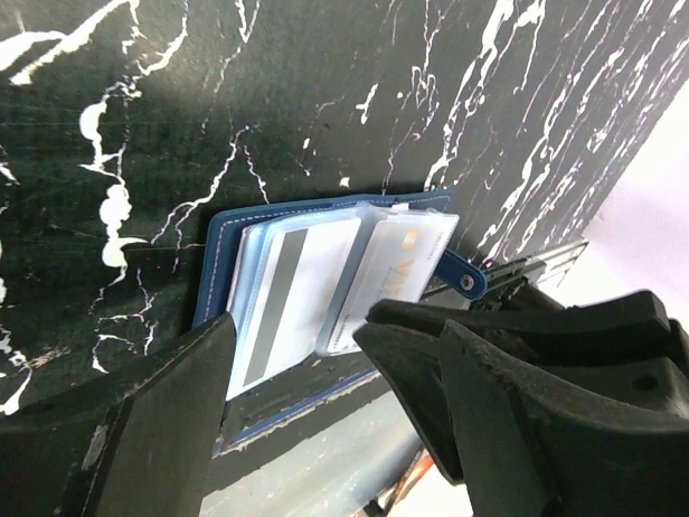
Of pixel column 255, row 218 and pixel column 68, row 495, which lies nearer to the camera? Pixel column 68, row 495
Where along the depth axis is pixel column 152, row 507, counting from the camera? 84 mm
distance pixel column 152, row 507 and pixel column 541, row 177 382 mm
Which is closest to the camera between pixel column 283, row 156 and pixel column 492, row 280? Pixel column 283, row 156
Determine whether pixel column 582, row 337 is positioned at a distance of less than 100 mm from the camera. Nope
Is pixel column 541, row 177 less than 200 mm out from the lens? Nope
